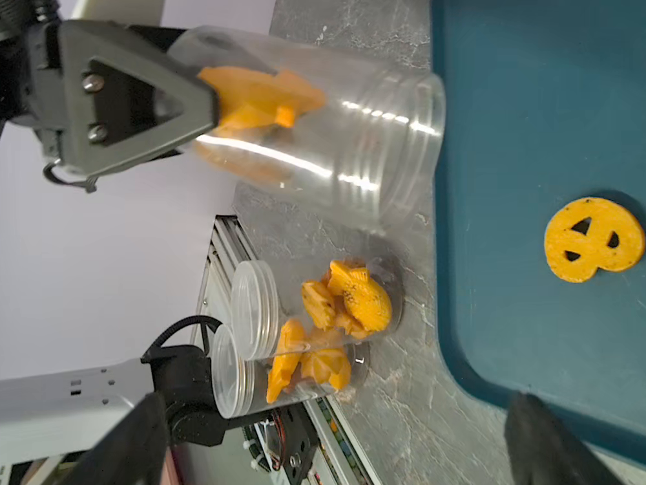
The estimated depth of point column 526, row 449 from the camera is 89 mm.
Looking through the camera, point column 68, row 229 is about 648 mm away.
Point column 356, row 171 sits 164 mm from the camera.
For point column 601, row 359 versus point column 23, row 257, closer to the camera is point column 601, row 359.
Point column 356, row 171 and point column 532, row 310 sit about 154 mm from each other.
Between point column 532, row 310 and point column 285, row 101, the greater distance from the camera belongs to point column 532, row 310.
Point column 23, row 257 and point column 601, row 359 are 704 mm apart.
